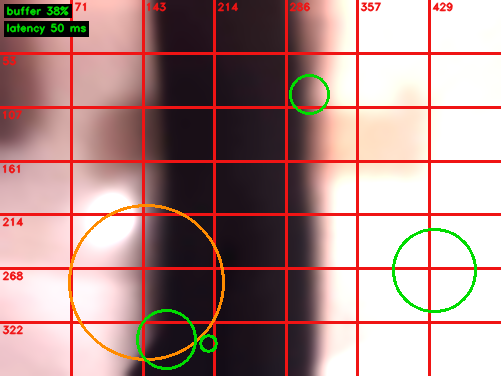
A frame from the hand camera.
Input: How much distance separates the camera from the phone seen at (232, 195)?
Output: 106 mm from the camera.
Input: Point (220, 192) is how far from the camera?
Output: Estimated at 106 mm.
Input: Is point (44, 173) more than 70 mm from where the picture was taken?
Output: Yes.
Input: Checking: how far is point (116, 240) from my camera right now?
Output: I'd say 114 mm.
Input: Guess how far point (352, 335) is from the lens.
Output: 124 mm from the camera.
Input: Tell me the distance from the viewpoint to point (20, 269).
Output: Roughly 120 mm from the viewpoint.
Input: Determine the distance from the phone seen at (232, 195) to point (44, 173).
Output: Straight line: 53 mm.
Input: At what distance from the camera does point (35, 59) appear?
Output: The depth is 95 mm.
